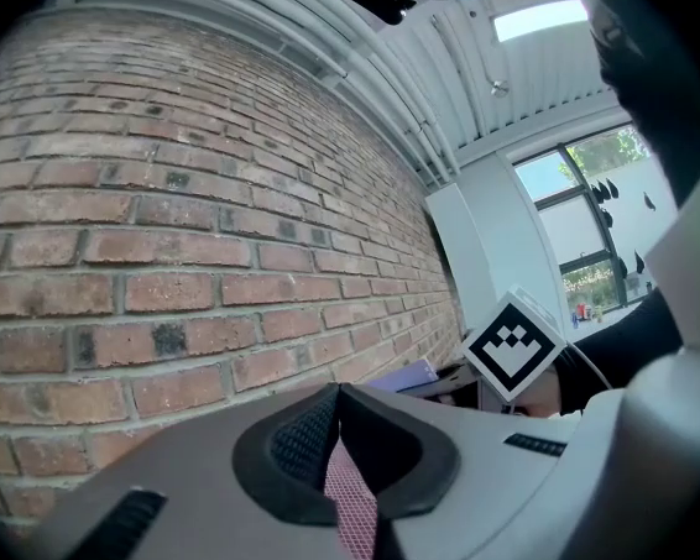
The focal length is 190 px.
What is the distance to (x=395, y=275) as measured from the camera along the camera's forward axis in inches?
25.32

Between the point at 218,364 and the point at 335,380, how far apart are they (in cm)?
20.7

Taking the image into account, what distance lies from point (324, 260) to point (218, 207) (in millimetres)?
226

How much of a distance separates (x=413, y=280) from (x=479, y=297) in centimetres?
72.5

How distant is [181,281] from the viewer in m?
0.183

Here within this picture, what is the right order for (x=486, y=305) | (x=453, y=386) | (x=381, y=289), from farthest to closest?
(x=486, y=305), (x=381, y=289), (x=453, y=386)

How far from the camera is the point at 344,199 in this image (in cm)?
54.5

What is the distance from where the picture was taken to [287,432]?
0.057 metres

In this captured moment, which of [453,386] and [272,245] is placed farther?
[272,245]

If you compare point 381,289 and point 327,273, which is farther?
point 381,289

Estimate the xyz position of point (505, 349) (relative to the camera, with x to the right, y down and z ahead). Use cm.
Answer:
(13.0, 5.5, 12.5)

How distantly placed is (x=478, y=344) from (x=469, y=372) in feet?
0.135

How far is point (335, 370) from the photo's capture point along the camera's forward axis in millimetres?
326

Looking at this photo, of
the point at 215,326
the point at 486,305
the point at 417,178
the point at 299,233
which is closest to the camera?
the point at 215,326

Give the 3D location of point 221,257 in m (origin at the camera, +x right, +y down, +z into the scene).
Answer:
(-0.183, -0.034, 0.234)

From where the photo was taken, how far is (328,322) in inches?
13.81

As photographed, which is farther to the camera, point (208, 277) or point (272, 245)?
point (272, 245)

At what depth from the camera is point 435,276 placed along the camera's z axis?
3.619 ft

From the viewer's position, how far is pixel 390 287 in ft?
1.923

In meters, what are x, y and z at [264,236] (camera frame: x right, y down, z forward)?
(-0.147, -0.076, 0.299)

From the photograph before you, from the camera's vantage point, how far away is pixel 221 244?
23.9 cm

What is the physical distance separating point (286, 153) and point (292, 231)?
0.780 feet

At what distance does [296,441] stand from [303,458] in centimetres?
1.2
